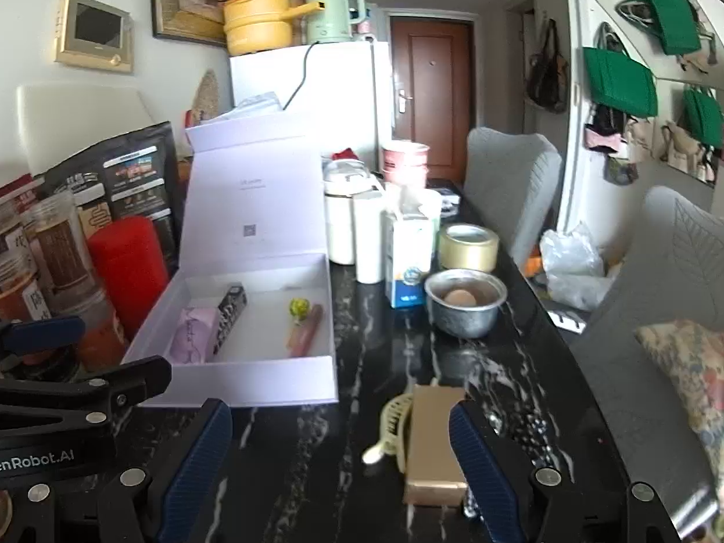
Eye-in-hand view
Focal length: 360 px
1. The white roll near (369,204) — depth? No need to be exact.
About 47 centimetres
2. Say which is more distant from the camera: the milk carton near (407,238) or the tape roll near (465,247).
The tape roll
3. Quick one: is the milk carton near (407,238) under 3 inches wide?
Yes
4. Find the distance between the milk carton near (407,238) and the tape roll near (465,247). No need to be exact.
About 15 centimetres
